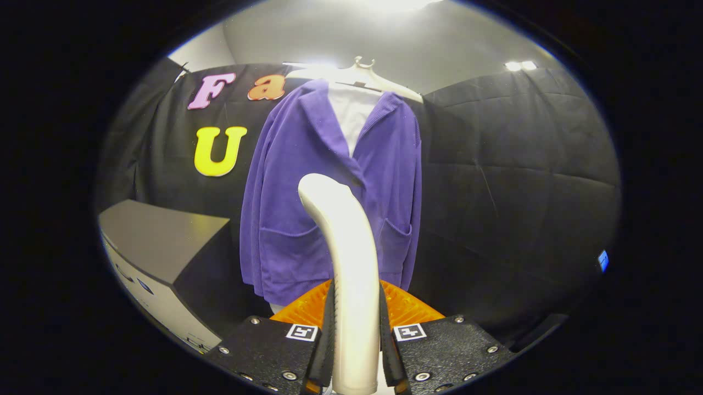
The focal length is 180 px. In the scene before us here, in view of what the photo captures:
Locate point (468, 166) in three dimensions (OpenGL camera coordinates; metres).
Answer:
(0.504, 0.198, -0.686)

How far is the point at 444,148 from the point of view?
0.813m

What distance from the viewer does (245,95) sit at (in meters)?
0.707

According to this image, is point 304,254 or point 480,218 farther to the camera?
point 480,218

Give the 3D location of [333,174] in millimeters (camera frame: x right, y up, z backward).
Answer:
(-46, 67, -345)

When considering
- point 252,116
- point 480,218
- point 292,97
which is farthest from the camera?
point 252,116

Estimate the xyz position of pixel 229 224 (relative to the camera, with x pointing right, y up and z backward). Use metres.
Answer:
(-0.356, -0.063, -0.411)

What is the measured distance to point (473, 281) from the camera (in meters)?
0.600

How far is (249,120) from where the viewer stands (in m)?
0.756

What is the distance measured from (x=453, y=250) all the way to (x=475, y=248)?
0.423ft

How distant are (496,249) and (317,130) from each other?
2.504 ft

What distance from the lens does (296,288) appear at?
13.55 inches

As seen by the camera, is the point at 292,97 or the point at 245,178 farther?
the point at 245,178

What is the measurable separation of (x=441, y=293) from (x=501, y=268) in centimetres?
37.6

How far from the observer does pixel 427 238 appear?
3.006ft

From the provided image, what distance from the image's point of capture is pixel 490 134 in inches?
21.68

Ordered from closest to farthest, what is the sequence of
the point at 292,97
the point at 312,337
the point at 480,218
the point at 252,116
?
1. the point at 312,337
2. the point at 292,97
3. the point at 480,218
4. the point at 252,116

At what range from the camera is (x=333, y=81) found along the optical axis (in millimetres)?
347

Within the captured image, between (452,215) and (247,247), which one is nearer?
(247,247)

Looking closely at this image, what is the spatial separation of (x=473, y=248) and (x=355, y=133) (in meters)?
0.702

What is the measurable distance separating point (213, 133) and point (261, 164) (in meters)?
0.774

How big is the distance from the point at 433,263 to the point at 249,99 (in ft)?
4.835

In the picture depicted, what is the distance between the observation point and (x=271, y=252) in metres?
0.328
